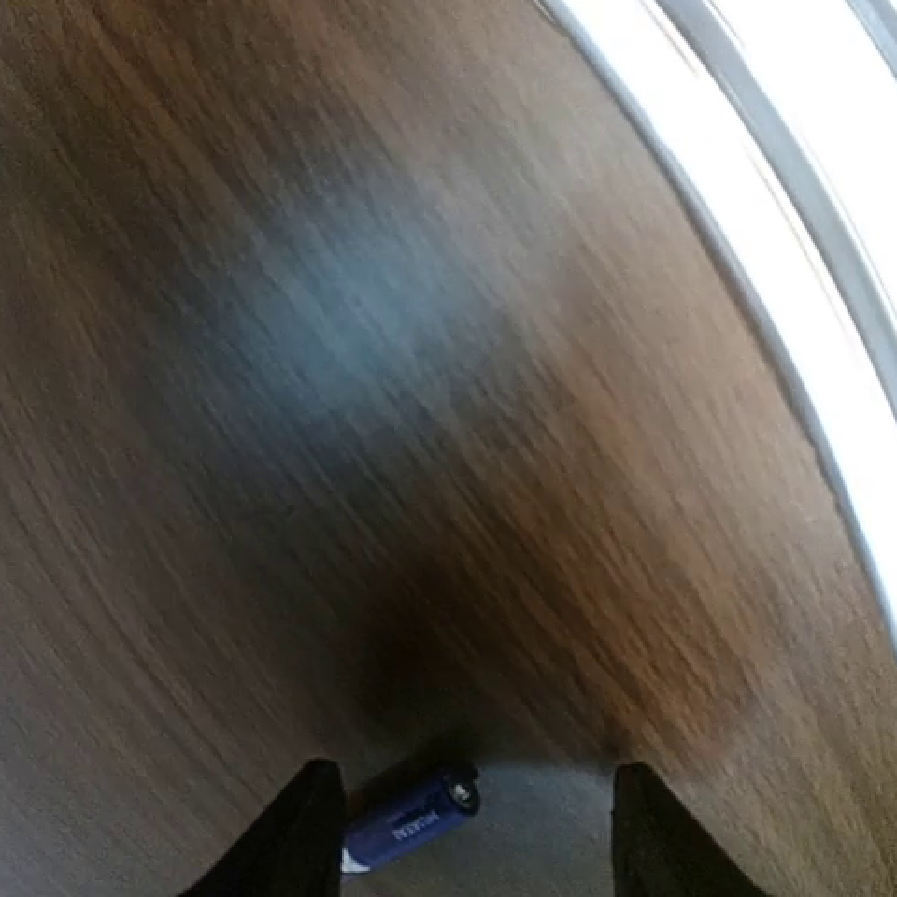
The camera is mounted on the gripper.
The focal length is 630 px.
Is the purple-blue battery positioned less than 2 cm from the arm's fingertips?
Answer:
yep
